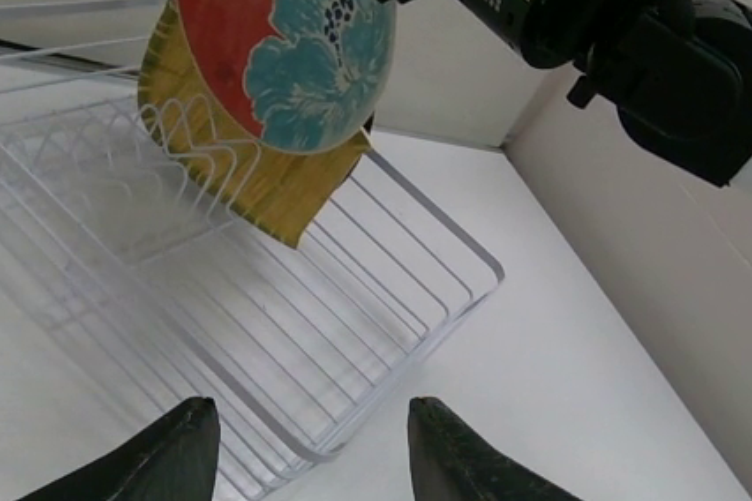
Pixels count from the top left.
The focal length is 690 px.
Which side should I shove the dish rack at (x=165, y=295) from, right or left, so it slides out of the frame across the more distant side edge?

Left

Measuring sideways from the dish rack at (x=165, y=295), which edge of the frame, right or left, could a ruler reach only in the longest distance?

Right

